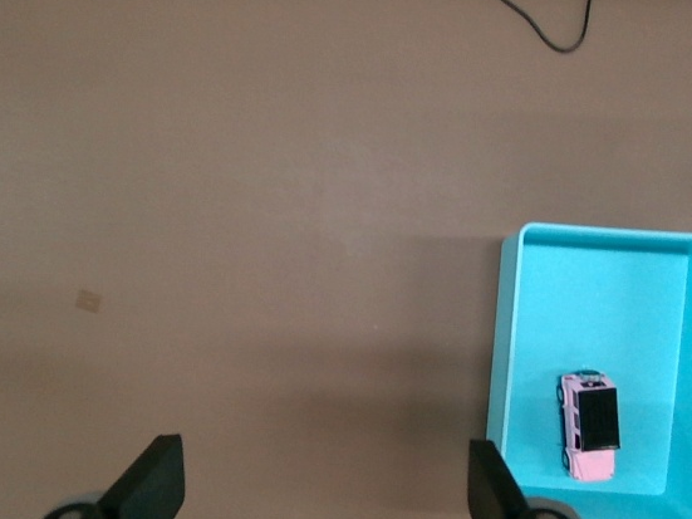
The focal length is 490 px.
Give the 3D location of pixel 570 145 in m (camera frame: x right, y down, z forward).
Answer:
(0.264, -0.134, 0.565)

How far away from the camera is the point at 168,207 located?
593 millimetres

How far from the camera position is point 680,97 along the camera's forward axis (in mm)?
556

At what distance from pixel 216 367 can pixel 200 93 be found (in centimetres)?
33.0

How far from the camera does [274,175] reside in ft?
1.921

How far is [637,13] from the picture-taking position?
0.558 metres

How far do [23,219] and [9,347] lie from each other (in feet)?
0.524

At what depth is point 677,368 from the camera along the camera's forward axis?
0.560 meters

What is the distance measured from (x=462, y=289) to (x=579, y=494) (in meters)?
0.285

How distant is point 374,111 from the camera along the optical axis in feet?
1.895

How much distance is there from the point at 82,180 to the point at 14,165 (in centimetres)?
8.6

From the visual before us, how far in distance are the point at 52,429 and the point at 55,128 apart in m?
0.369

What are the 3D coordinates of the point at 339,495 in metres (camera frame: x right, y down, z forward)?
(-0.008, 0.289, 0.585)

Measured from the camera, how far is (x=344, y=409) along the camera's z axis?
58.4 centimetres

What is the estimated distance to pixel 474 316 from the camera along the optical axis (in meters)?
0.574

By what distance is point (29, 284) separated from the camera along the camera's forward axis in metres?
0.605

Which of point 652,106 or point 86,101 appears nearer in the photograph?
point 652,106

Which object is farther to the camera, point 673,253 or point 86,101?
point 86,101

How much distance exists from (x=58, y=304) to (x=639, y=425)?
0.724m

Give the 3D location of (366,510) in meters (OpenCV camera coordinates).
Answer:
(0.025, 0.308, 0.583)
